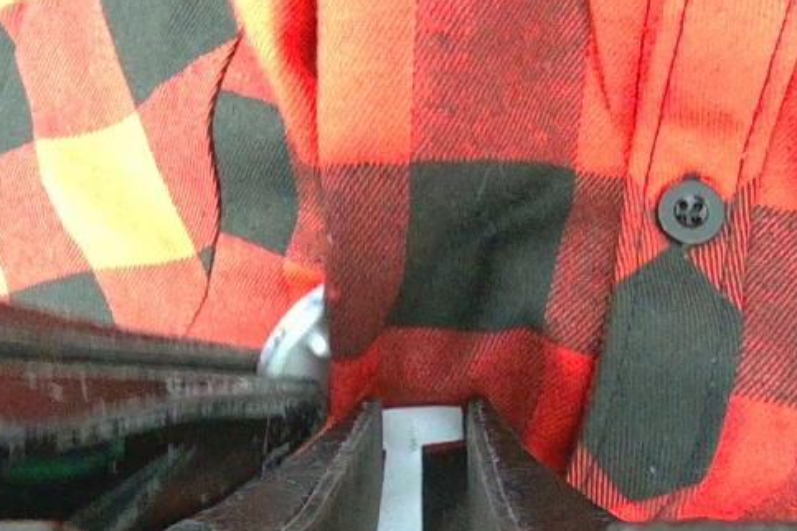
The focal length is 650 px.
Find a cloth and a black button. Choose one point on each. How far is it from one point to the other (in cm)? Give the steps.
Cloth: pixel (165, 137), depth ≈ 16.8 cm
Black button: pixel (690, 211), depth ≈ 12.1 cm
Difference in the image plane ≈ 12.2 cm
Depth difference = 16.8 - 12.1 = 4.7 cm
Total distance = sqrt(difference in the image plane^2 + depth difference^2) = sqrt(12.2^2 + 4.7^2) = 13.1 cm
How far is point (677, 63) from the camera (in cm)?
11.8
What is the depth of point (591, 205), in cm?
13.0
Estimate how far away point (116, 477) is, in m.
0.096
